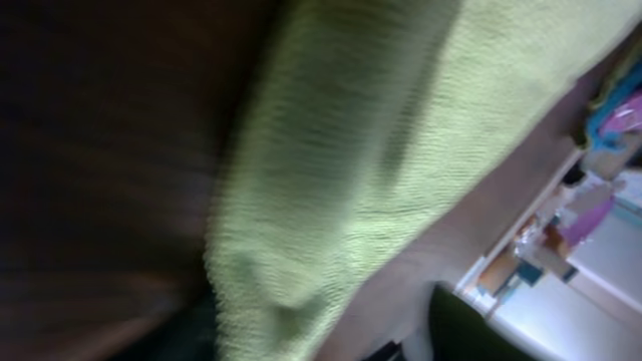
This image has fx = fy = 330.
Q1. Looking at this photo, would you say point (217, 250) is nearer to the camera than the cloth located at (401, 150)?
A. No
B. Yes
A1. B

